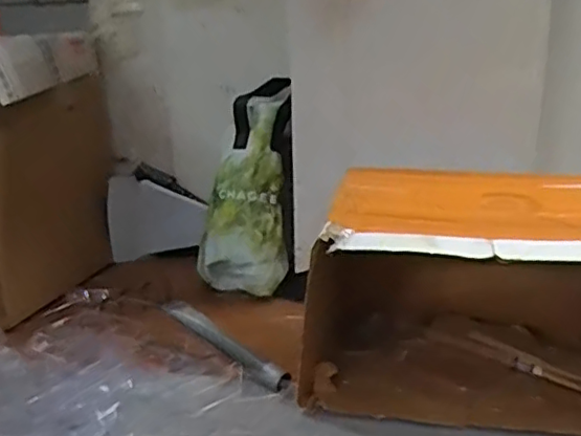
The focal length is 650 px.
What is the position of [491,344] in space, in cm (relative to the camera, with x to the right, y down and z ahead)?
(23.9, 15.0, 76.9)

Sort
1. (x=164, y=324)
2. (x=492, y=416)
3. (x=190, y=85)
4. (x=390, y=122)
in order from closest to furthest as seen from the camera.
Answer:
(x=492, y=416), (x=164, y=324), (x=390, y=122), (x=190, y=85)

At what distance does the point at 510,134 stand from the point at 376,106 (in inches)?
7.48

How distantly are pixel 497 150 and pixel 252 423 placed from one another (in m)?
0.515

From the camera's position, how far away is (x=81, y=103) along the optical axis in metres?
1.014

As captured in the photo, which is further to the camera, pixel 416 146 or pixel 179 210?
pixel 179 210

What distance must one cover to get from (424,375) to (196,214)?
0.591 metres

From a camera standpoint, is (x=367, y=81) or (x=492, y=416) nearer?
(x=492, y=416)

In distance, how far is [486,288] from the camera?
3.020 feet

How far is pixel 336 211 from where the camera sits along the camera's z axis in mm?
684

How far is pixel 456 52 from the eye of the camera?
0.898 meters

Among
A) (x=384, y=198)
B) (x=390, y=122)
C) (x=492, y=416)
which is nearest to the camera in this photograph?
(x=492, y=416)

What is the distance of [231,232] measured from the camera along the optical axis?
963 millimetres

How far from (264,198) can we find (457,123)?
30.2 centimetres

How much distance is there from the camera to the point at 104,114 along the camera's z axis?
111.1cm

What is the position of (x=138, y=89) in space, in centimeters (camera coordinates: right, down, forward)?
(-27.3, -23.1, 116.0)

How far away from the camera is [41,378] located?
68.7cm

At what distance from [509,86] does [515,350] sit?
35.6 centimetres

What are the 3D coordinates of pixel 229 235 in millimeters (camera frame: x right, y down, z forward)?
(-91, 26, 962)

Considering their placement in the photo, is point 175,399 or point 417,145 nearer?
point 175,399

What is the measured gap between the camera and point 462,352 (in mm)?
743

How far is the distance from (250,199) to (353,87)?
0.725ft

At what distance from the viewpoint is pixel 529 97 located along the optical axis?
870 mm
